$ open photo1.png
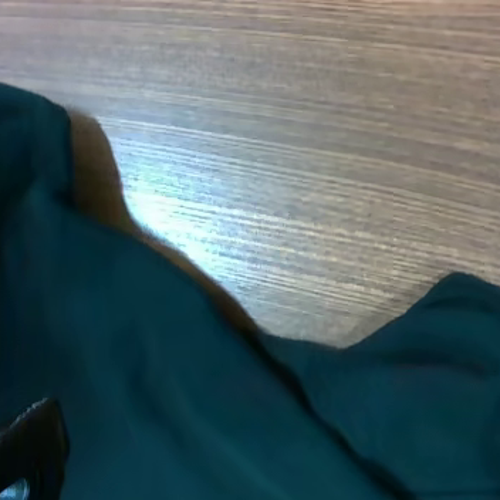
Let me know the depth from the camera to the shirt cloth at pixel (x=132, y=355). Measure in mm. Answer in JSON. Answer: {"answer_mm": 241}
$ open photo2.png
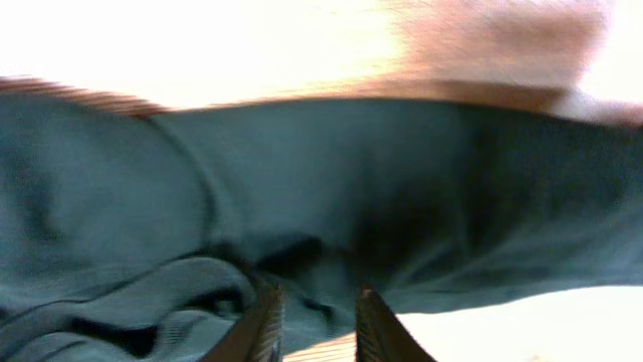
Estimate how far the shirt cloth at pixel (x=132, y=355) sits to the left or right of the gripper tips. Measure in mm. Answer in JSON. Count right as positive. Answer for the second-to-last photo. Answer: {"right_mm": -88}
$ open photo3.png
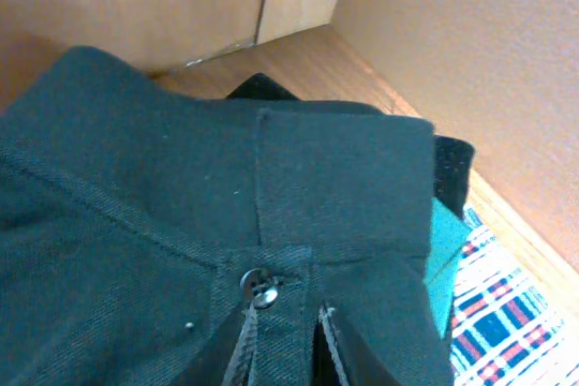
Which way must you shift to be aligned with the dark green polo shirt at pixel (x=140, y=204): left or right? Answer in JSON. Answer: {"answer": "left"}
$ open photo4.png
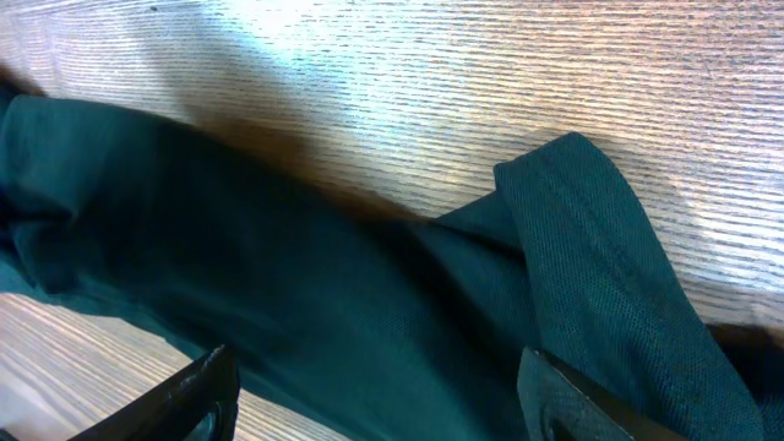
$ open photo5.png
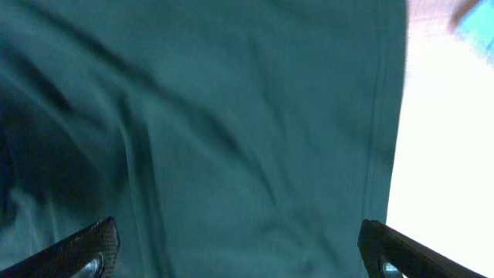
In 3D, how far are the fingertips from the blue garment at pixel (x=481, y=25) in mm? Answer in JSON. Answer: {"answer_mm": 196}
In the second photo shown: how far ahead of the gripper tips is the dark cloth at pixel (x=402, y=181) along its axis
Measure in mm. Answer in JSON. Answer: {"answer_mm": 91}
